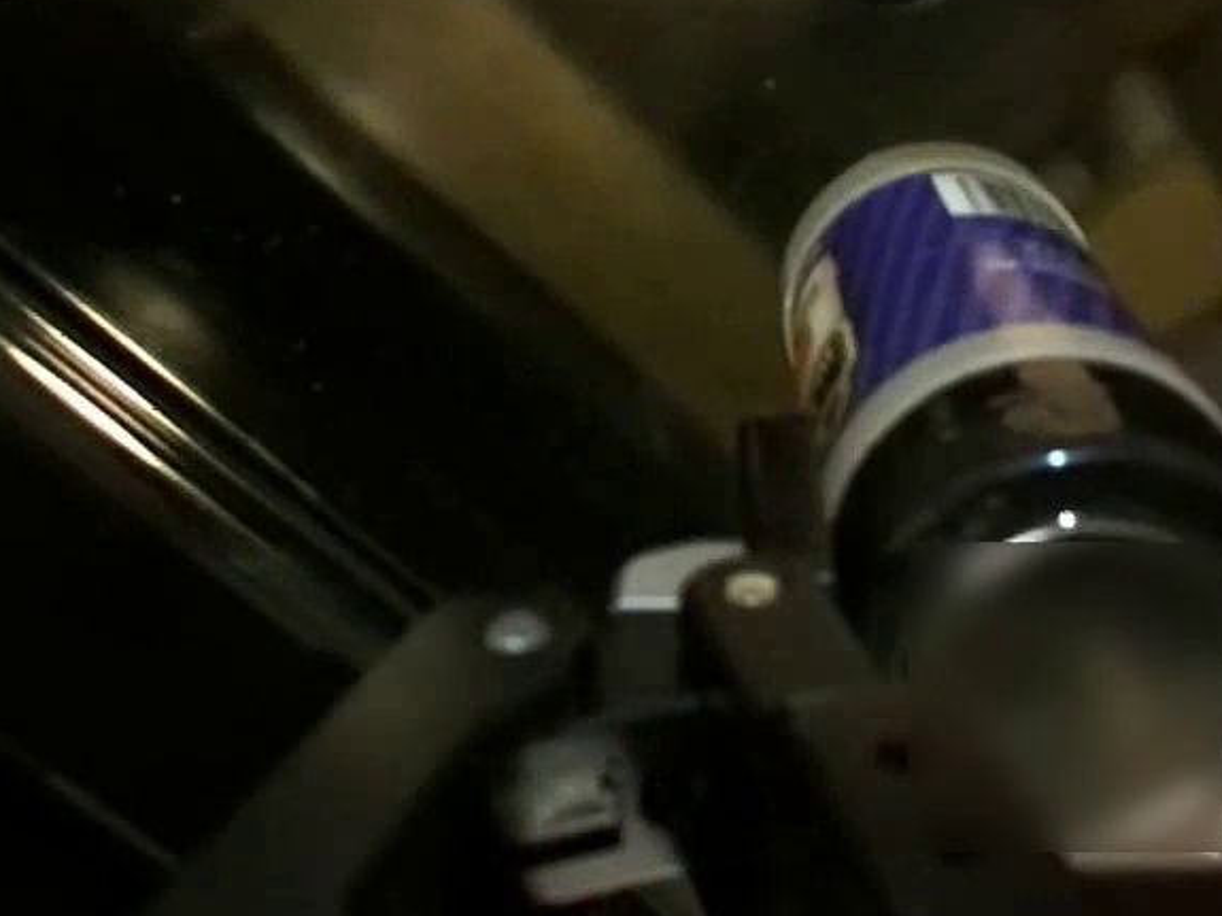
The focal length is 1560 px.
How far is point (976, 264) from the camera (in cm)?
19.4
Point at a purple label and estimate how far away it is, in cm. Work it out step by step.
Location: (955, 258)
Endpoints: (794, 329), (1076, 240)
Size in pixels = sqrt((1076 - 794)^2 + (329 - 240)^2) = 296 px
True size: about 4.0 cm
Depth = focal length * true size / size in pixels = 1560 * 4.0 / 296 = 21.1 cm
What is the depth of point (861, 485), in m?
0.164
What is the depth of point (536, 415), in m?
0.395
